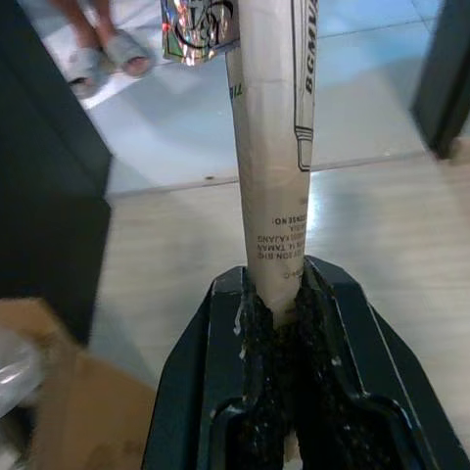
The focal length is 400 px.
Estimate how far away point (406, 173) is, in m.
0.896
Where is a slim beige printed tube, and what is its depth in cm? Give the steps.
Position in the image: (272, 147)
Edge pixels: (238, 162), (310, 164)
Size in pixels = √((310 - 238)² + (164 - 162)²) = 72 px
True size ≈ 1.4 cm
Distance from the camera = focal length · true size / size in pixels = 400 · 1.4 / 72 = 7.8 cm
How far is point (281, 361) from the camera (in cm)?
7.3
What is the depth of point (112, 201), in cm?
98.3
